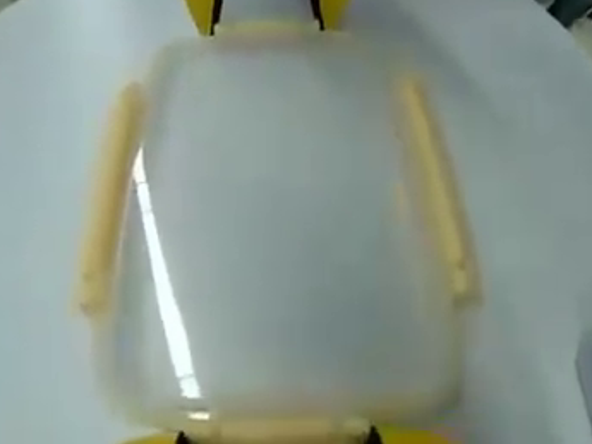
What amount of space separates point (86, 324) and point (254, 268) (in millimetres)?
75

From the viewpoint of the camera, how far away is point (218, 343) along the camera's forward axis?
0.417 feet

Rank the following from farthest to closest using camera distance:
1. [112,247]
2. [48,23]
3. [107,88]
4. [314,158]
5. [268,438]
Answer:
[48,23]
[107,88]
[314,158]
[112,247]
[268,438]

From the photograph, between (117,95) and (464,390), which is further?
(117,95)

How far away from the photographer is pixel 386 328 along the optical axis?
13.1 cm

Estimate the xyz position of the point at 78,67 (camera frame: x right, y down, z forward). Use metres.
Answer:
(-0.145, -0.110, 0.198)

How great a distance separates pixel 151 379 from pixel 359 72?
18.4 centimetres

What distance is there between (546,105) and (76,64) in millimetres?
319

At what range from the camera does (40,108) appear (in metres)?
0.18

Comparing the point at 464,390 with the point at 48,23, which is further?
the point at 48,23

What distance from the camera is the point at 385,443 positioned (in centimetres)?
8.4

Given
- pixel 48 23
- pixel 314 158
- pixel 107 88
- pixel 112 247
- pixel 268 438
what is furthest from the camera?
pixel 48 23

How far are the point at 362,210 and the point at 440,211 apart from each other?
0.04m

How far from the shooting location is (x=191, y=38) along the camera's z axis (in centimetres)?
20.5

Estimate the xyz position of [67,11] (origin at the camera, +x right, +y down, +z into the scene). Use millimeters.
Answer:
(-201, -201, 241)

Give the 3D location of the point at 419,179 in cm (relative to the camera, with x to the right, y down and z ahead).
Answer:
(5.7, -2.1, 16.1)

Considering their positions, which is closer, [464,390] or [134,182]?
[464,390]

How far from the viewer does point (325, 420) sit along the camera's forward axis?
110mm

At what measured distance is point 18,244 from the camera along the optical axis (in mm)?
142

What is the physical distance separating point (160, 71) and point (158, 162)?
0.07 m

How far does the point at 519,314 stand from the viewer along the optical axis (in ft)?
0.44

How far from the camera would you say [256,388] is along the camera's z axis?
120 millimetres

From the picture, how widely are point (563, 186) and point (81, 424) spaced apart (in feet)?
0.88
